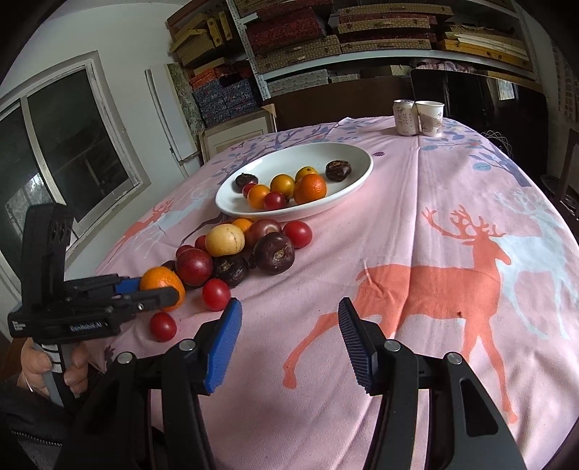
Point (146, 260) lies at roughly 33 cm from the camera.
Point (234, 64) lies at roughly 141 cm from the camera.
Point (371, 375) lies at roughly 7 cm from the camera.
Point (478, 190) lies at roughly 22 cm from the camera.
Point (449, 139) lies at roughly 37 cm from the camera.
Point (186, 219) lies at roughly 40 cm from the camera.
